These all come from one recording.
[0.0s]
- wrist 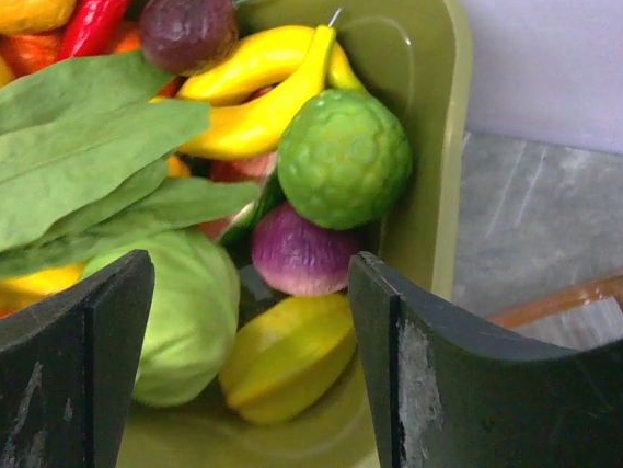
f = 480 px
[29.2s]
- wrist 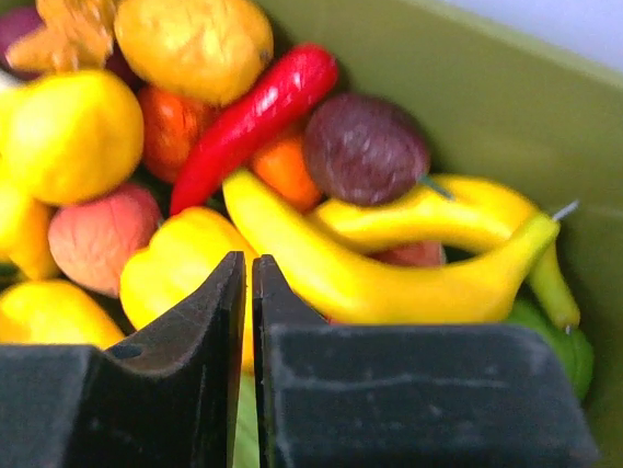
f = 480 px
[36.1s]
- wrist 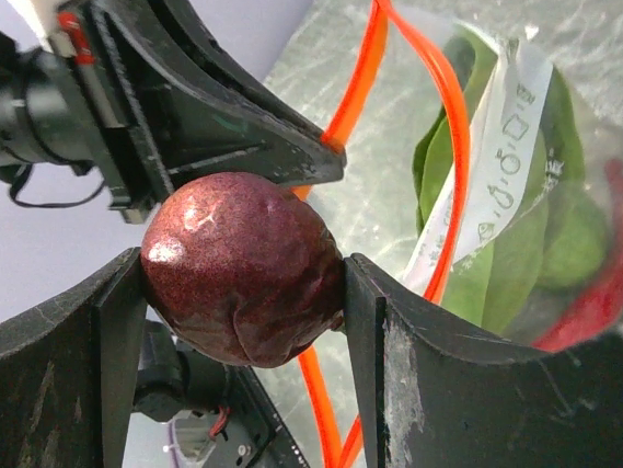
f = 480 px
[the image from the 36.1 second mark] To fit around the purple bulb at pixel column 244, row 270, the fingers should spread 55 millimeters.
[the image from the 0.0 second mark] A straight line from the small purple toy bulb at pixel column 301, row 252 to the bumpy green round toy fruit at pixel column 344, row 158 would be 66 millimeters long.
